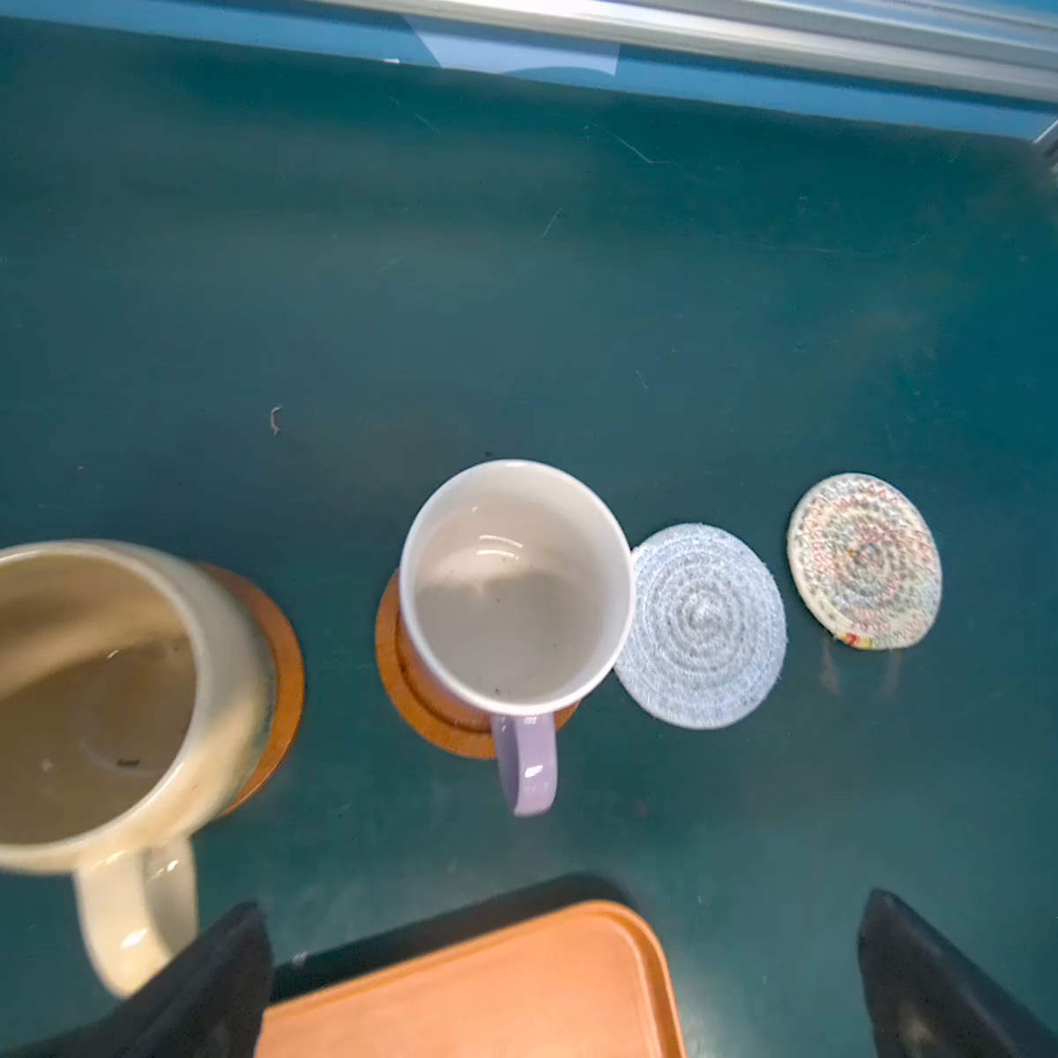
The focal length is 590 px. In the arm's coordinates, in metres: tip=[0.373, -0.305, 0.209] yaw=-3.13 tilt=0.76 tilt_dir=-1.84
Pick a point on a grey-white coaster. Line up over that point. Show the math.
Grey-white coaster: pixel (709, 637)
Where the gripper would land: (448, 810)
Gap right in the picture ≈ 0.135 m
Gap up in the picture ≈ 0.078 m
Picture right, in the arm's axes = (cos(yaw), sin(yaw)) = (cos(-3.13), sin(-3.13)) = (-1.000, -0.012)
Picture up, in the arm's axes = (-sin(yaw), cos(yaw)) = (0.012, -1.000)
Move = gap right · picture right + gap up · picture up = 0.135 · (-1.000, -0.012) + 0.078 · (0.012, -1.000) = (-0.134, -0.080) m
Goal = tip + move = (0.373, -0.305) + (-0.134, -0.080) = (0.239, -0.385) m
Distance to move = √((-0.134)² + (-0.080)²) = 0.156 m
Lined up to begin with (within 0.02 m)? 0.156 ≥ 0.02, so no
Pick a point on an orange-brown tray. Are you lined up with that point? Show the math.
Orange-brown tray: pixel (562, 982)
Where the gripper would land: (448, 810)
Gap right in the picture ≈ 0.053 m
Gap up in the picture ≈ -0.071 m
Picture right, in the arm's axes = (cos(yaw), sin(yaw)) = (cos(-3.13), sin(-3.13)) = (-1.000, -0.012)
Picture up, in the arm's axes = (-sin(yaw), cos(yaw)) = (0.012, -1.000)
Move = gap right · picture right + gap up · picture up = 0.053 · (-1.000, -0.012) + (-0.071) · (0.012, -1.000) = (-0.054, 0.070) m
Goal = tip + move = (0.373, -0.305) + (-0.054, 0.070) = (0.319, -0.235) m
Distance to move = √((-0.054)² + 0.070²) = 0.088 m
Lined up (within 0.02 m)? 0.088 ≥ 0.02, so no
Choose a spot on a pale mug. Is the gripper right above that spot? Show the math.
Pale mug: pixel (122, 692)
Where the gripper would land: (448, 810)
Gap right in the picture ≈ -0.138 m
Gap up in the picture ≈ 0.049 m
Picture right, in the arm's axes = (cos(yaw), sin(yaw)) = (cos(-3.13), sin(-3.13)) = (-1.000, -0.012)
Picture up, in the arm's axes = (-sin(yaw), cos(yaw)) = (0.012, -1.000)
Move = gap right · picture right + gap up · picture up = -0.138 · (-1.000, -0.012) + 0.049 · (0.012, -1.000) = (0.139, -0.047) m
Goal = tip + move = (0.373, -0.305) + (0.139, -0.047) = (0.512, -0.352) m
Distance to move = √(0.139² + (-0.047)²) = 0.147 m
Lined up (within 0.02 m)? 0.147 ≥ 0.02, so no
